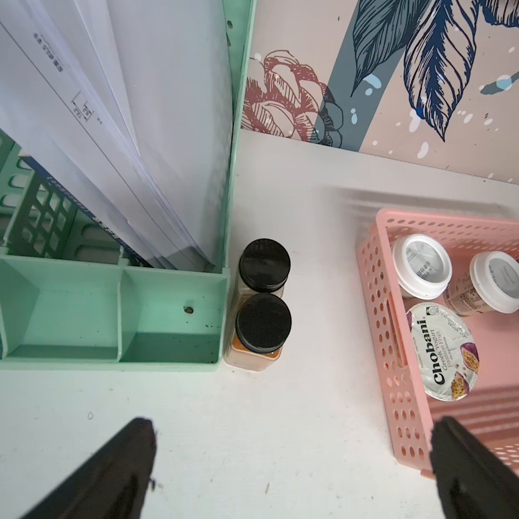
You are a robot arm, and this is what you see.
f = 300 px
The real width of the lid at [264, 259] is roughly 1.6in.
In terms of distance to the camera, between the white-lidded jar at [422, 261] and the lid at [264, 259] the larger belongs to the white-lidded jar.
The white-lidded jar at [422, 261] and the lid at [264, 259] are 7.5in apart.
